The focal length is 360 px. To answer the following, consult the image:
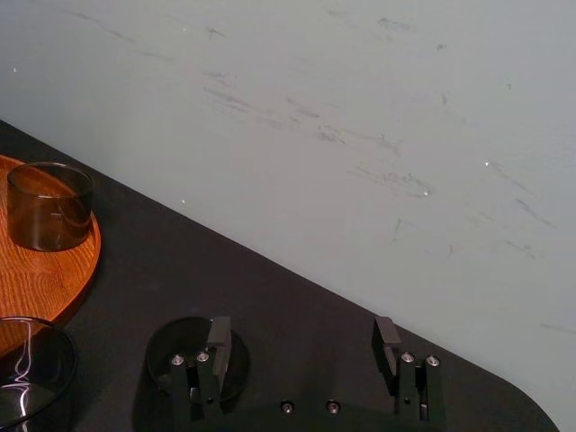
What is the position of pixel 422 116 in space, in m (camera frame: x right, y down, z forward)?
(0.131, -0.104, 0.349)

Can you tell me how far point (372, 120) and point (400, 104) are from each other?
0.031 metres

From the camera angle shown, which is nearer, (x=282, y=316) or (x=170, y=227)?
(x=282, y=316)

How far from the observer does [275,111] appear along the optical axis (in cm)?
39.1

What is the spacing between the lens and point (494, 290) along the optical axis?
38.0 cm

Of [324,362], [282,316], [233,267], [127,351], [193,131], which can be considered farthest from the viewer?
[193,131]

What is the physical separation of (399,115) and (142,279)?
29.8cm

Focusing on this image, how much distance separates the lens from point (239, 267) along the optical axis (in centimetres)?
40.5

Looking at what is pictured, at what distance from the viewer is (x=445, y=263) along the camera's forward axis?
38.7cm

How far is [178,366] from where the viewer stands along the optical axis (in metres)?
0.146

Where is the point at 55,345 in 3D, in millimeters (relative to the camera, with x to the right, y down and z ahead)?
(-133, 70, 199)

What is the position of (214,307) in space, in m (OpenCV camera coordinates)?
(-0.072, 0.082, 0.338)

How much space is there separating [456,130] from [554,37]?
0.103m

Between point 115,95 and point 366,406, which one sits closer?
point 366,406

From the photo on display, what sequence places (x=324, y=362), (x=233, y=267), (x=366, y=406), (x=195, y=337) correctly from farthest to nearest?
1. (x=233, y=267)
2. (x=324, y=362)
3. (x=366, y=406)
4. (x=195, y=337)

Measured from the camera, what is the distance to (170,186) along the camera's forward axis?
1.523 ft

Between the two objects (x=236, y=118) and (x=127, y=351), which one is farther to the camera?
(x=236, y=118)

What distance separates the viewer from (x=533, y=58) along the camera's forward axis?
30.8 centimetres

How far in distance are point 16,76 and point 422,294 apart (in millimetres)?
606

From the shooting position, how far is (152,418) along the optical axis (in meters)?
0.204

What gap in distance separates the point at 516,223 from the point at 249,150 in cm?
29.4

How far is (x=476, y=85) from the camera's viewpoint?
1.071ft

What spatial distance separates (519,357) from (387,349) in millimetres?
334
